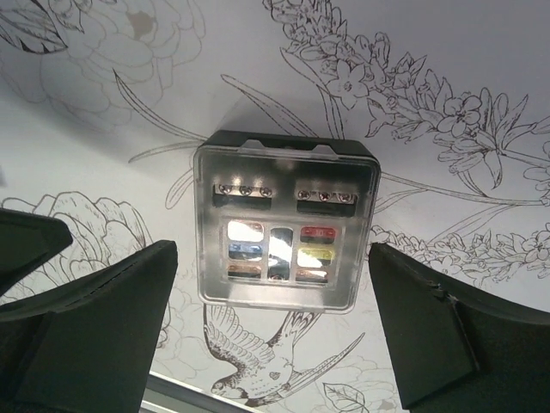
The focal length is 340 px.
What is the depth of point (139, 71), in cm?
17.3
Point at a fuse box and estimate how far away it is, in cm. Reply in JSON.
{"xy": [285, 225], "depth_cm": 16.4}
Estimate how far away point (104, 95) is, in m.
0.178
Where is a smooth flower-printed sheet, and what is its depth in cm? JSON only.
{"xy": [447, 68], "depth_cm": 16.7}
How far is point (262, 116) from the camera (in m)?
0.180
